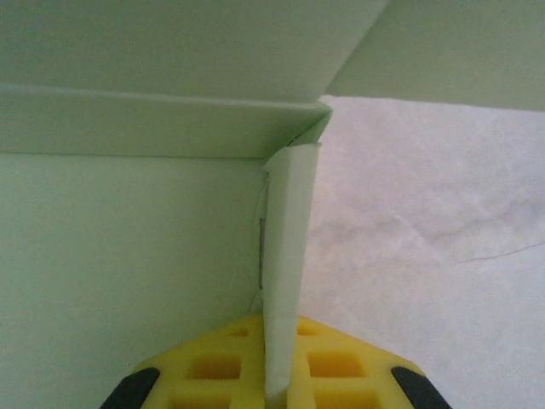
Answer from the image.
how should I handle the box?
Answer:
Grip the wall lightly and move slowly so the thin material doesn't crease or tear.
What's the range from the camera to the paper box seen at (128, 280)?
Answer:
It's 0.084 m away.
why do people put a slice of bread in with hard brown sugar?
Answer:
The sugar takes up moisture from the bread and softens again.
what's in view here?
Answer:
A pale box with folded walls, yellow gripper fingers with dark parts, and a whitish surface with faint marks.
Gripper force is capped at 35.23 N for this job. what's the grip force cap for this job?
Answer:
The grip force is capped at 35.23 N.
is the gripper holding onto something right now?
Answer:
Yes, a thin box wall.
